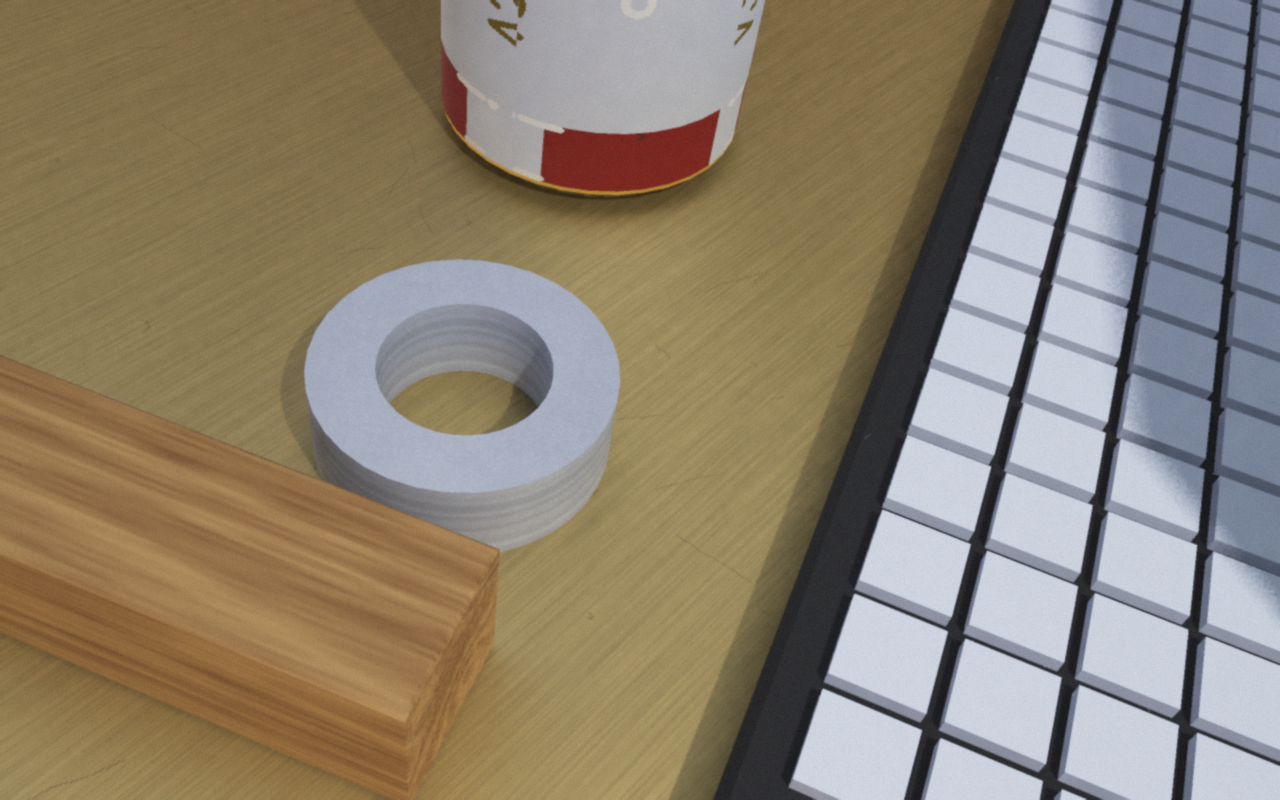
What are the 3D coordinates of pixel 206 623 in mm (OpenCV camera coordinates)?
(-60, 31, 166)

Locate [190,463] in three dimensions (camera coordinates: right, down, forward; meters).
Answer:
(-0.068, 0.010, 0.183)

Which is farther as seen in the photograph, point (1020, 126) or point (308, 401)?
point (1020, 126)

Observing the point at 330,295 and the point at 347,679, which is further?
the point at 330,295

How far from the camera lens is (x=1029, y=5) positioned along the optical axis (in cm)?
33.8

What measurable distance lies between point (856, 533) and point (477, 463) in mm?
67

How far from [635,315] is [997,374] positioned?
0.249 ft

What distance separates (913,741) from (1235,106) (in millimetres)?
214

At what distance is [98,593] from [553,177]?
143 mm

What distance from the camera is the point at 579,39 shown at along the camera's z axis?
0.25 m

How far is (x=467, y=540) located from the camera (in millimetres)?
180

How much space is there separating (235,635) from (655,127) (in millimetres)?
148

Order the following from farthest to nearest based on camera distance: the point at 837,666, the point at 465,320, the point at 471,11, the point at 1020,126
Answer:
the point at 1020,126 > the point at 471,11 > the point at 465,320 > the point at 837,666

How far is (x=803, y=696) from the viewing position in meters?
0.19

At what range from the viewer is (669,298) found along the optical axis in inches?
10.36

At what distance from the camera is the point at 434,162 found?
11.15 inches

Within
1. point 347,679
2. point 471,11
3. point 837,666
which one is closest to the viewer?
point 347,679

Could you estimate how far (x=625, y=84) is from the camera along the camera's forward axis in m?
0.25

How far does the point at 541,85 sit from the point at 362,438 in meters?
0.09

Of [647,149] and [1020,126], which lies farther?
[1020,126]

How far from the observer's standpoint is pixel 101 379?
0.752 feet

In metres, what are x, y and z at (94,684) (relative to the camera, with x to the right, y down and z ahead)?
(-0.086, 0.045, 0.190)

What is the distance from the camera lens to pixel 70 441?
183 mm
